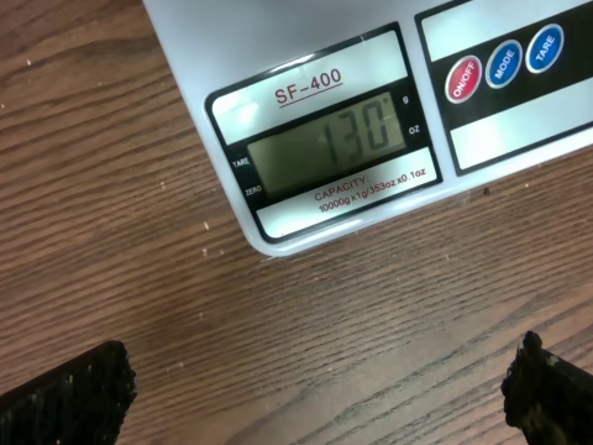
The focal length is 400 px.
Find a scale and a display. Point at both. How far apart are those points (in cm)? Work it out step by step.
Scale: at (372, 104), depth ≈ 13.5 cm
Display: at (315, 152), depth ≈ 13.9 cm
Difference in the image plane ≈ 2.5 cm
Depth difference = 13.9 − 13.5 = 0.4 cm
Straight-line distance = √(difference in the image plane² + depth difference²) = √(2.5² + 0.4²) = 2.5 cm
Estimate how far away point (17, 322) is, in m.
0.165
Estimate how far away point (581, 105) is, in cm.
14.0
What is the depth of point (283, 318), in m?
0.168
